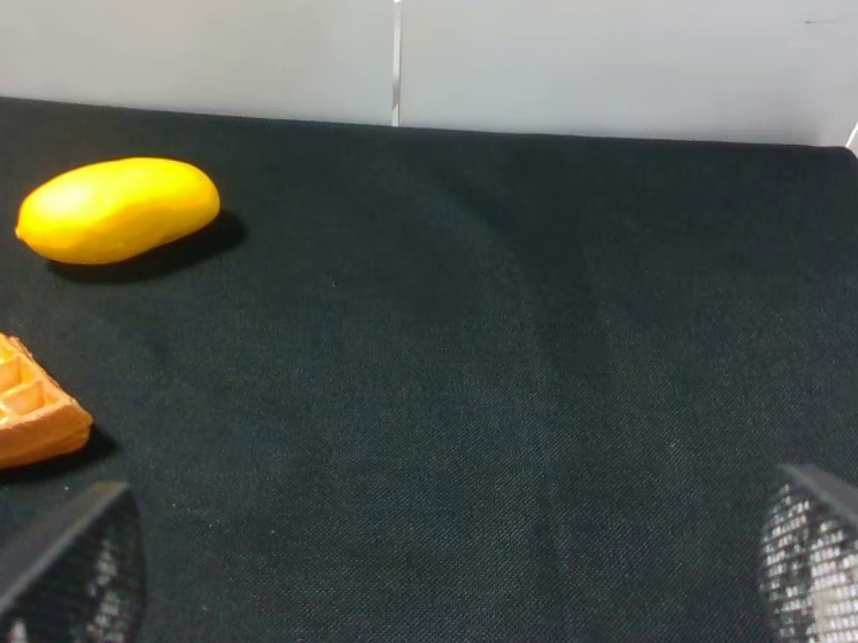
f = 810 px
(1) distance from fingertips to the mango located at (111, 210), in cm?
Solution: About 39.8 cm
